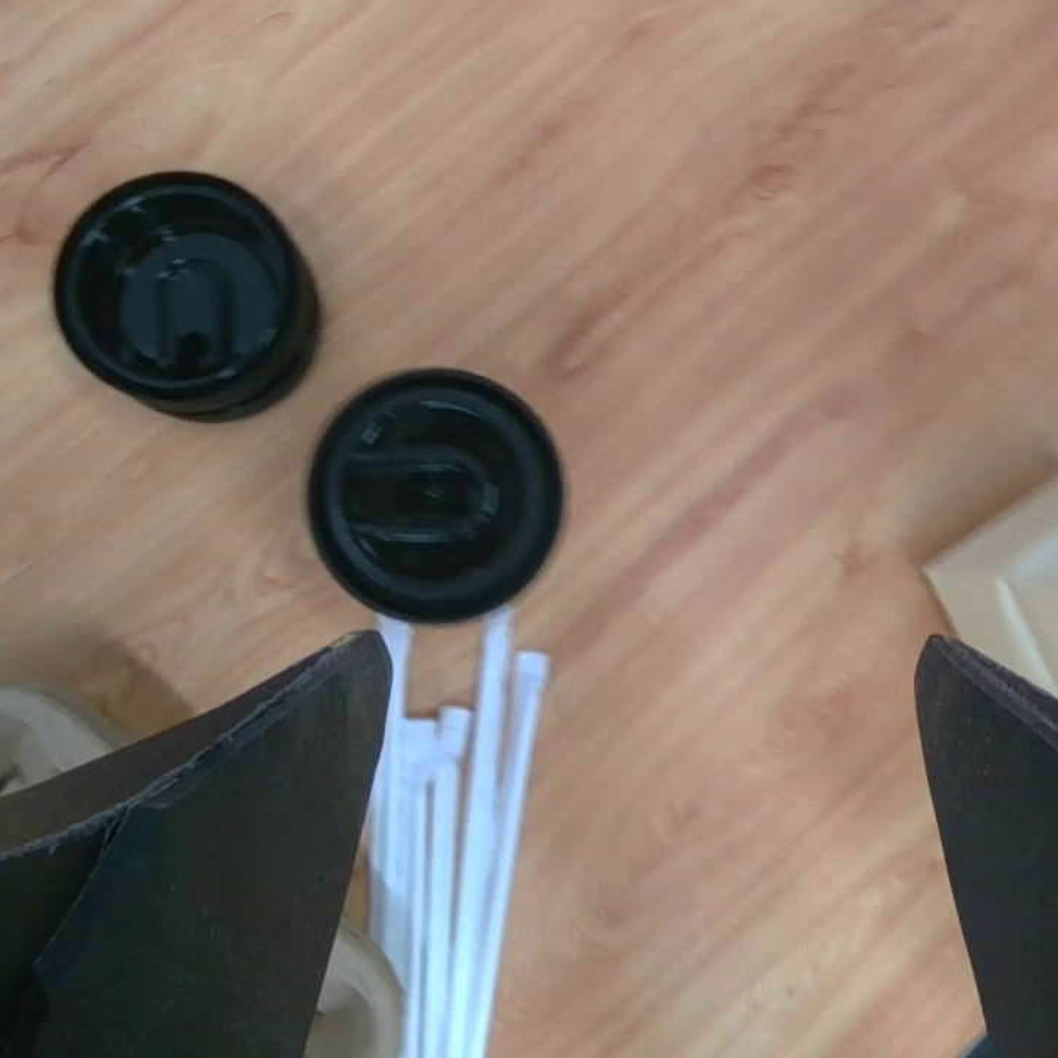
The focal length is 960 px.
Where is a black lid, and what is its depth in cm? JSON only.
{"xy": [435, 492], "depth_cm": 31.9}
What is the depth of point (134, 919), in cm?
7.7
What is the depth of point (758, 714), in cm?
43.4
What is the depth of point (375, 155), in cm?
42.2
